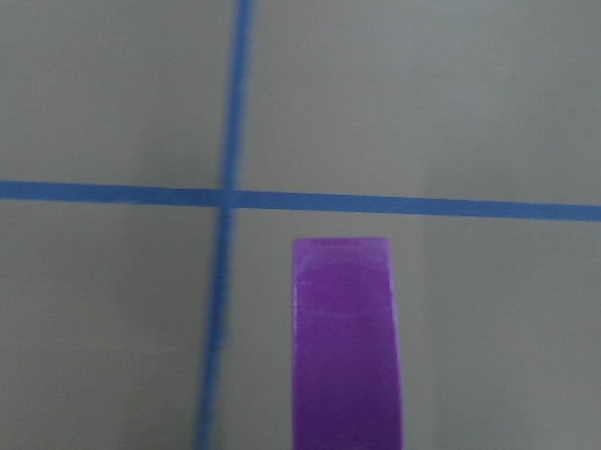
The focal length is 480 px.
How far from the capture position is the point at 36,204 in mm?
260

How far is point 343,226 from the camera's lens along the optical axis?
10.91 inches

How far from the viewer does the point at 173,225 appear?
0.873 ft

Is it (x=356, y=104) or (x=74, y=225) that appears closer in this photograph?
(x=74, y=225)

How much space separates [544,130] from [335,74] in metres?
0.137

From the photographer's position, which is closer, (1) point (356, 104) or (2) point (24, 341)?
(2) point (24, 341)

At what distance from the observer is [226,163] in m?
0.274

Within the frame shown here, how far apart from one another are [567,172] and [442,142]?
0.083 metres

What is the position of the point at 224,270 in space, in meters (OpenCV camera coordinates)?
(-0.042, 0.025, 0.266)

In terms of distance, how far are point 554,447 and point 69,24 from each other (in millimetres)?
372

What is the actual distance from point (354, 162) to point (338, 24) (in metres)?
0.088

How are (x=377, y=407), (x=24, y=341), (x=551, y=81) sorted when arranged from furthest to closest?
(x=551, y=81), (x=24, y=341), (x=377, y=407)

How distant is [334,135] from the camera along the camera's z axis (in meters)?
0.284

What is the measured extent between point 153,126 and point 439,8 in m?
0.193

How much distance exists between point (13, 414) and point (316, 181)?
0.656 feet

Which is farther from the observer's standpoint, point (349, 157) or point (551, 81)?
point (551, 81)

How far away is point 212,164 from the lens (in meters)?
0.273

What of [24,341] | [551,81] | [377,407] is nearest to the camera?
[377,407]

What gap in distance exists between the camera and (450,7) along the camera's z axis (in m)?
0.304

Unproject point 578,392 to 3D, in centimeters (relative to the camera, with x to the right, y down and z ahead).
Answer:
(16.6, 9.9, 27.9)

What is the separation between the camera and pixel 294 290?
5.58 inches

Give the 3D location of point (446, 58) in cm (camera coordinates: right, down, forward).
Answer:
(9.2, -10.5, 29.9)

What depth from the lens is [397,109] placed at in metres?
0.290
